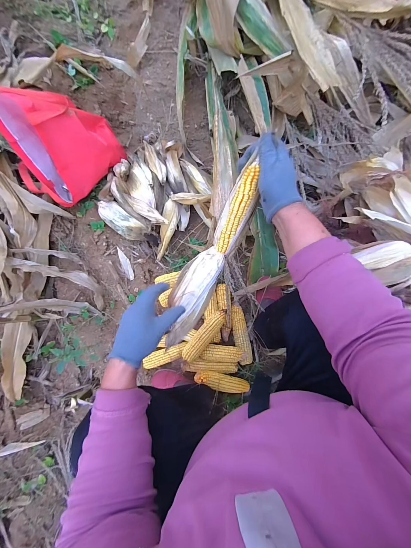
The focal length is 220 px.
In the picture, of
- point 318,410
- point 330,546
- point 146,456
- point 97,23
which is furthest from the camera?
point 97,23

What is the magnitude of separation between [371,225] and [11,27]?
171.1 cm

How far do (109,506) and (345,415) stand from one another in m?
0.324

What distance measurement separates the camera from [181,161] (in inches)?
30.19

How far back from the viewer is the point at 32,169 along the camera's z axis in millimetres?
712

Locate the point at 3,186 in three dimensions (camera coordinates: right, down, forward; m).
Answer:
(-0.693, -0.301, 0.760)

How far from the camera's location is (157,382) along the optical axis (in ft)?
2.318

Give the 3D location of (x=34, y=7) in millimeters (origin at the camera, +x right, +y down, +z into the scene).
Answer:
(-861, -1342, 1117)

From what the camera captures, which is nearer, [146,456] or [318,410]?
[318,410]

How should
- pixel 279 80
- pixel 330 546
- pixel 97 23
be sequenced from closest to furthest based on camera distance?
pixel 330 546
pixel 279 80
pixel 97 23

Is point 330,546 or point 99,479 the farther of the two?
point 99,479

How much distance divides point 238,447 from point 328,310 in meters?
0.214

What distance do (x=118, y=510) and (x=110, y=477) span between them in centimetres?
4.1

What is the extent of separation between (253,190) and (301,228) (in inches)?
4.50

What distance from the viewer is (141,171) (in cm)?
75.6

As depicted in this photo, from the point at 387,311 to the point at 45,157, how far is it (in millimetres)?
992

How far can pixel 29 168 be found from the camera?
2.329 feet

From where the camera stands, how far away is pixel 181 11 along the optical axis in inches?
35.37

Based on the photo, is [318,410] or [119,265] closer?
[318,410]

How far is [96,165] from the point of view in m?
0.753

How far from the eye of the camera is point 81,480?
0.288 meters

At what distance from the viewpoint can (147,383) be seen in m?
0.739

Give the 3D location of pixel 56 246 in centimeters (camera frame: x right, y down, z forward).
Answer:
(-56.5, -10.5, 84.0)
